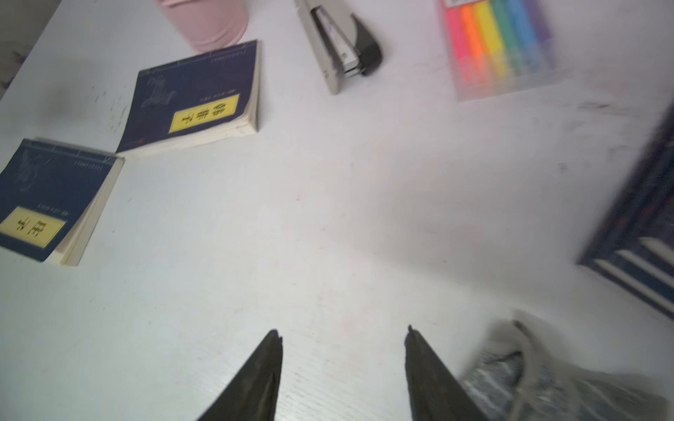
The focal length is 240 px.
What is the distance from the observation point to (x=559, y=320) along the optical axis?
0.18m

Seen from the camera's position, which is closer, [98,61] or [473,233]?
[473,233]

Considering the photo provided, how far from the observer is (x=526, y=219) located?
20.0 cm

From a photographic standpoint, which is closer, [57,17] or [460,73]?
[460,73]

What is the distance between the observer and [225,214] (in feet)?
0.82

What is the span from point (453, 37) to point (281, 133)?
204 millimetres

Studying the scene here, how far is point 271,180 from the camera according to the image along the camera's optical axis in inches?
9.92

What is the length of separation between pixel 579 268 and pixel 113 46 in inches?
24.15

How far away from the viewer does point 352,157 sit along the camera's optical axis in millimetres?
243

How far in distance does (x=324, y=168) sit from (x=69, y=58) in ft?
1.50

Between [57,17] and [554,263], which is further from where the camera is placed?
[57,17]

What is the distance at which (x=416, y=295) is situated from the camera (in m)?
0.20

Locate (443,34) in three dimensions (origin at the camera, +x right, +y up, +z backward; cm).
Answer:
(11.8, 18.0, -25.9)

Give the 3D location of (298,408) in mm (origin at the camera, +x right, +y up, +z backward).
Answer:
(-31, -154, -196)

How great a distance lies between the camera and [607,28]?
0.757ft

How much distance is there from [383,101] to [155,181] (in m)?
0.28

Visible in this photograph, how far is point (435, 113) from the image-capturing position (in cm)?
23.9

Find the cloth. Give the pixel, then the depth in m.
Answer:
(547, 382), 0.161 m
